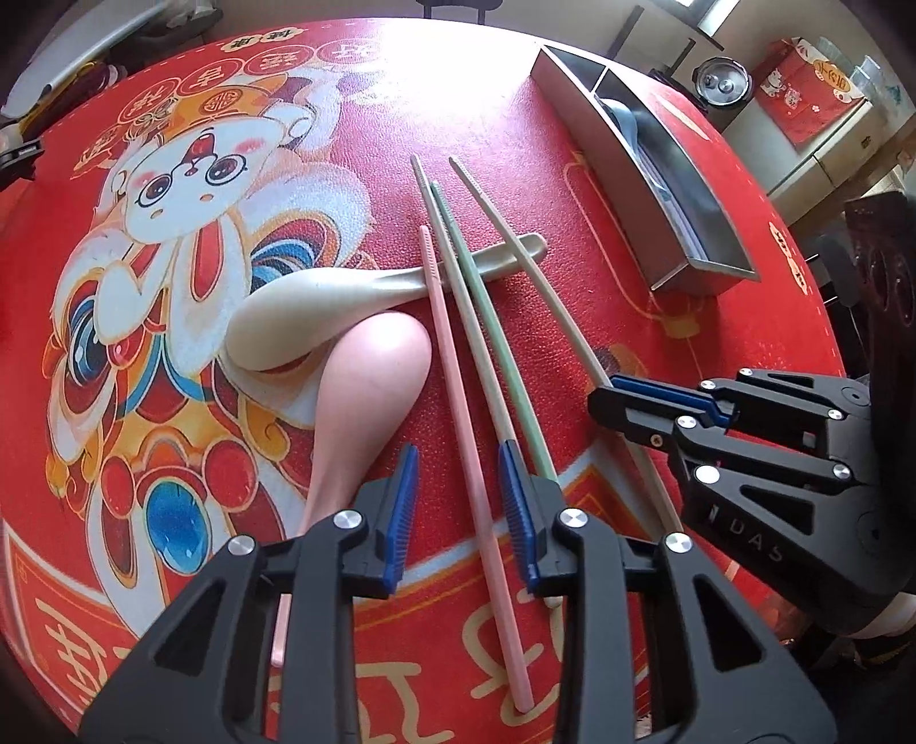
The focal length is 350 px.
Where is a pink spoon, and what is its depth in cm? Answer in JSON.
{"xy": [373, 378], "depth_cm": 12.1}
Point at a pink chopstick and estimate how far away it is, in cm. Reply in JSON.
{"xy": [513, 655], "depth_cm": 10.8}
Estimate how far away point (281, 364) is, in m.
0.127
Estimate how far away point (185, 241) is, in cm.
13.5
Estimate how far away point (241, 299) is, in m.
0.134
